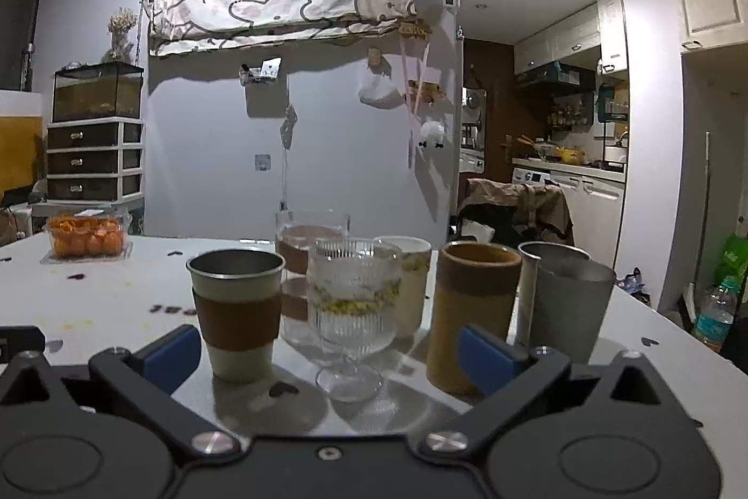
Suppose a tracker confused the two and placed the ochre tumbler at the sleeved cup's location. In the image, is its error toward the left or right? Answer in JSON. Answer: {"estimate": "left"}
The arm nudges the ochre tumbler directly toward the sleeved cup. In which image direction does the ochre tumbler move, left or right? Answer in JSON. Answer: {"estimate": "left"}
